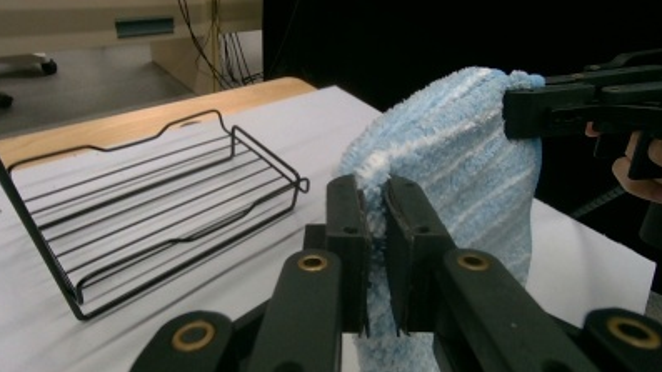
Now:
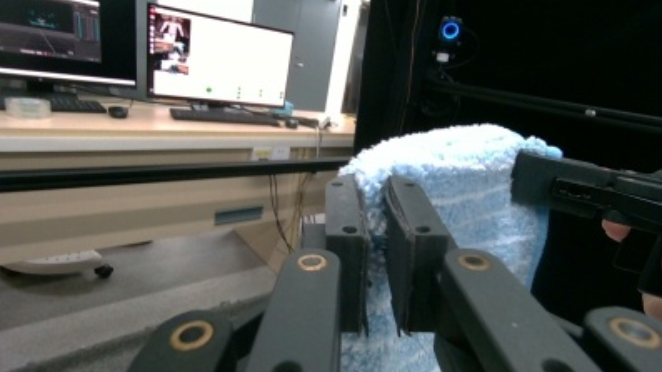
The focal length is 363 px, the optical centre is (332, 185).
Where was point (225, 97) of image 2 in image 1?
out of view
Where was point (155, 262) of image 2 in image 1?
[65, 92]
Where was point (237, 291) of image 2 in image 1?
hidden
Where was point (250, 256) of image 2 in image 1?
[174, 84]
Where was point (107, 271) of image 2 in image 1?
[5, 100]
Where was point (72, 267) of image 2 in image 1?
out of view
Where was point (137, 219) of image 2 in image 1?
[13, 23]
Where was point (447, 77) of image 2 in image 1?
out of view
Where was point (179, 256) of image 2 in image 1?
[92, 86]
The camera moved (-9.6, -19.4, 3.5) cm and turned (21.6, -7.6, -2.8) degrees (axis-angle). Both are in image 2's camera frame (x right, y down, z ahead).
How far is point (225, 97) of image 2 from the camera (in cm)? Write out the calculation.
Match in image 1: out of view, so can't triangulate
Estimated depth ≈ 165.1 cm
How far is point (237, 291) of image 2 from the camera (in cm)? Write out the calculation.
Match in image 1: hidden, so can't triangulate
Estimated depth ≈ 164.8 cm
